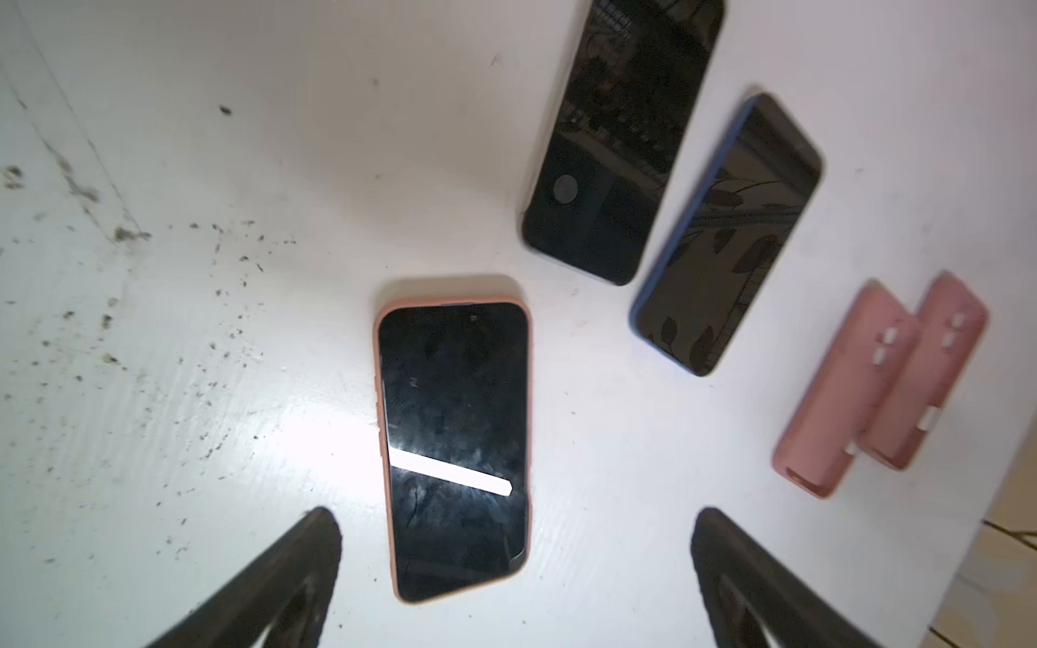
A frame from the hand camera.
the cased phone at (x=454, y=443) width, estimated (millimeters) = 74
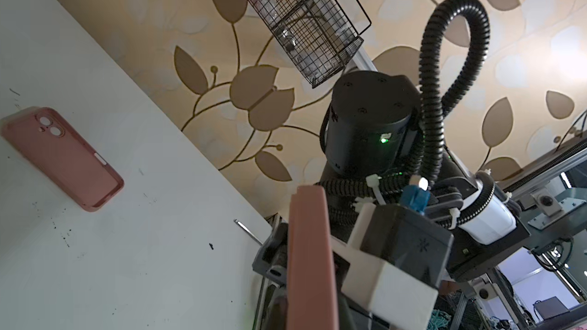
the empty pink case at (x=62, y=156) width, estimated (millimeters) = 74
